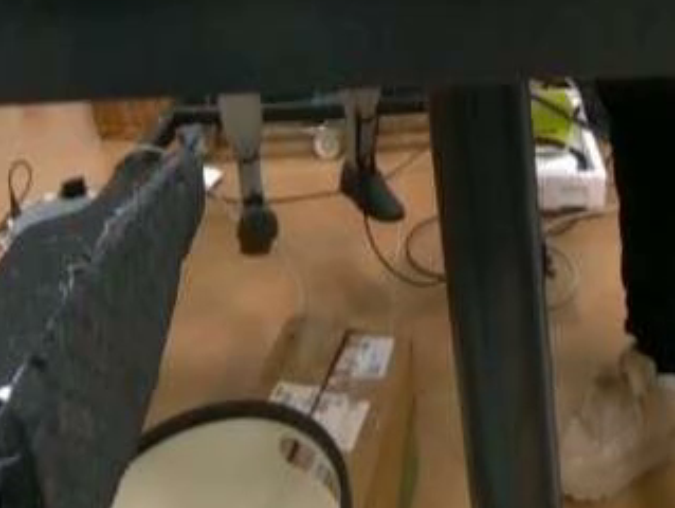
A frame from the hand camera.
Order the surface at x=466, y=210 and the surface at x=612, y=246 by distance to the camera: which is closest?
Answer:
The surface at x=466, y=210.
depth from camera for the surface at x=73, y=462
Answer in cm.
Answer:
8.6cm.
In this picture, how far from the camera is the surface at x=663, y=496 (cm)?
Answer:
105.8cm.
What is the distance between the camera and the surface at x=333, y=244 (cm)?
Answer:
171.4cm.
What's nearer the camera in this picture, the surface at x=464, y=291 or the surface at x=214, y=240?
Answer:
The surface at x=464, y=291.
